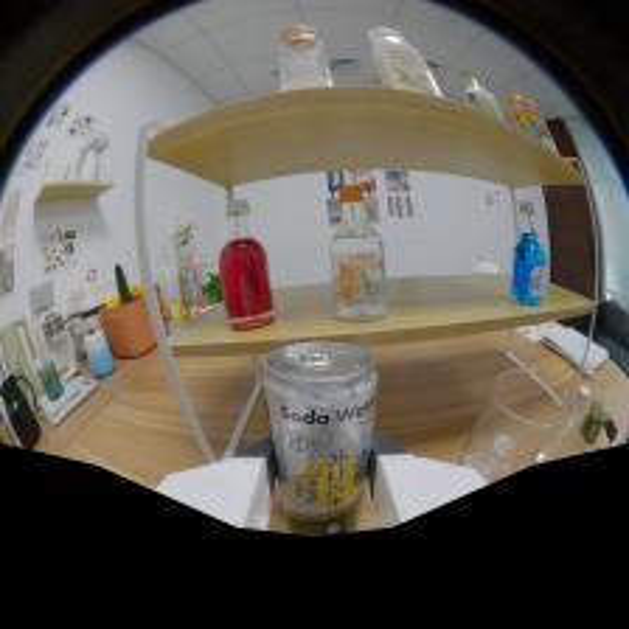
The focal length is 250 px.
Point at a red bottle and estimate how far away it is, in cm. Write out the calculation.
Location: (245, 282)
Edge pixels: (220, 262), (265, 255)
Size in the image = sqrt((265 - 220)^2 + (262 - 255)^2) = 46 px
True size ≈ 3.4 cm
Depth = focal length * true size / size in the image = 250 * 3.4 / 46 = 18.5 cm
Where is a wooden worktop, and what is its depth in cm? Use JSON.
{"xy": [141, 436], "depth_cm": 25.5}
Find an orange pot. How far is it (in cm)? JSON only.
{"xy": [130, 327], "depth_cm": 50.2}
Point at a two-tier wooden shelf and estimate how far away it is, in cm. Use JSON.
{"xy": [422, 313], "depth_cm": 17.7}
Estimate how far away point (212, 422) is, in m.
0.302
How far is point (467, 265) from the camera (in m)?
1.880
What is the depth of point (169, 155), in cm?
14.7
